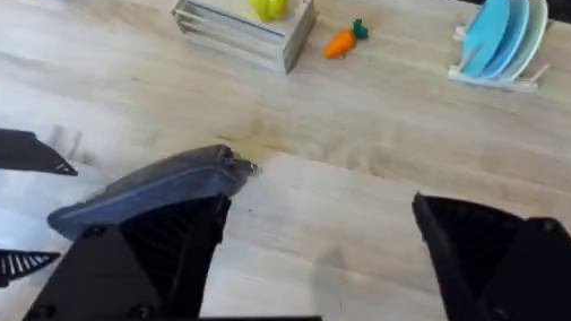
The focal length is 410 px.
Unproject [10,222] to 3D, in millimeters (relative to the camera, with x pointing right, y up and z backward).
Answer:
(-389, -88, -619)

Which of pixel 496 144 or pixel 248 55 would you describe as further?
pixel 248 55

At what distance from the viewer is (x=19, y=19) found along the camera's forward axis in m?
0.714

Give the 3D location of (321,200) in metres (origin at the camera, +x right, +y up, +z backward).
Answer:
(0.051, -0.057, -0.582)

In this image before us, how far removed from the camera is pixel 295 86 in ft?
2.078

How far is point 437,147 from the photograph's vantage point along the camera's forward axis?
1.923 feet

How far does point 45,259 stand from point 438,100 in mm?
555

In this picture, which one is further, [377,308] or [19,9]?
[19,9]

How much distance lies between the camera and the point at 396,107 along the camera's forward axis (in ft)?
1.996

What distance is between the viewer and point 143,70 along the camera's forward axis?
0.665m

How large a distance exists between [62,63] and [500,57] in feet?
2.136

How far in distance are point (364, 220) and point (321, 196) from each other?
0.069 metres

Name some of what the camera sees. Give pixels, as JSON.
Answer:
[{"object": "bag", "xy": [148, 189]}]

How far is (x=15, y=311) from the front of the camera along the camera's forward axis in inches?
23.08

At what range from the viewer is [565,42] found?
0.610 metres

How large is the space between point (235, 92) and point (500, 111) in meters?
0.396

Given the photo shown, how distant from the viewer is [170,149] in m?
0.624

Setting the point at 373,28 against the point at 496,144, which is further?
the point at 373,28
